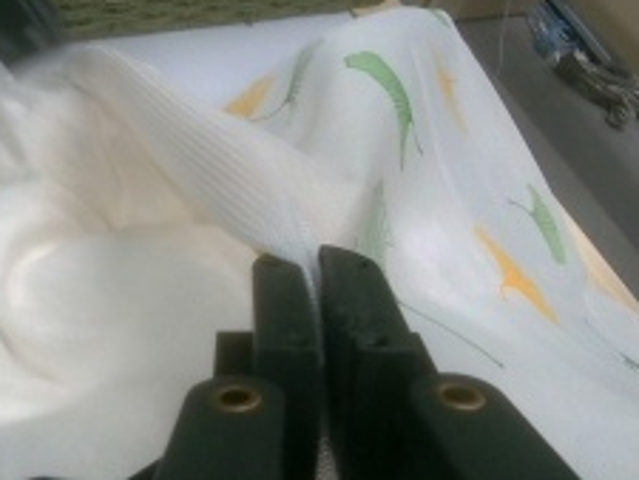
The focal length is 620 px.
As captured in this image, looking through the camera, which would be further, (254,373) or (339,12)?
(339,12)

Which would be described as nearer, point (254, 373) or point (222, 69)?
point (254, 373)

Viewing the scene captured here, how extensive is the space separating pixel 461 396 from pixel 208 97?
0.304m

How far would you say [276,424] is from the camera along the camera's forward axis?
0.066 metres

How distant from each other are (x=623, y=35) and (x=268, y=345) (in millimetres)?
1698

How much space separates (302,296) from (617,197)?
2.026 m

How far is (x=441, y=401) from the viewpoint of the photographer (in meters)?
0.071

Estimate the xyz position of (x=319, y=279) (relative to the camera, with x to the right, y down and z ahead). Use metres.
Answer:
(0.000, 0.007, 0.112)

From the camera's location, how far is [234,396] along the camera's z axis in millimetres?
73

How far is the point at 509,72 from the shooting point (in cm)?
201.9

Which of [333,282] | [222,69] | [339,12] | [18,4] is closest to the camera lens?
[333,282]

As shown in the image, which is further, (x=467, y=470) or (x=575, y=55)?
(x=575, y=55)

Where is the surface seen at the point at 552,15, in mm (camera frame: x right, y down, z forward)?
(752, -733, 2127)

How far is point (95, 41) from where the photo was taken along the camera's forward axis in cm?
33.4

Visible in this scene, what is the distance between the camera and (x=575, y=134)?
1.994 m

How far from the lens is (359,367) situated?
79 mm

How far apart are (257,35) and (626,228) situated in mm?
1728

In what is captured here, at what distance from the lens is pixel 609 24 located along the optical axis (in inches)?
61.41

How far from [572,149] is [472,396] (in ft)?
6.692

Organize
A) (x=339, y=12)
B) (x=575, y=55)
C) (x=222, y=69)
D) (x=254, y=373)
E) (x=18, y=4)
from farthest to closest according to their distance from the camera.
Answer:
(x=575, y=55)
(x=339, y=12)
(x=222, y=69)
(x=18, y=4)
(x=254, y=373)

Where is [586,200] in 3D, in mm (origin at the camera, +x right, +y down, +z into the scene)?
(752, -112, 1851)

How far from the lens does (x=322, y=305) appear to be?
0.100 metres

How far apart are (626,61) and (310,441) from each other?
1734 millimetres
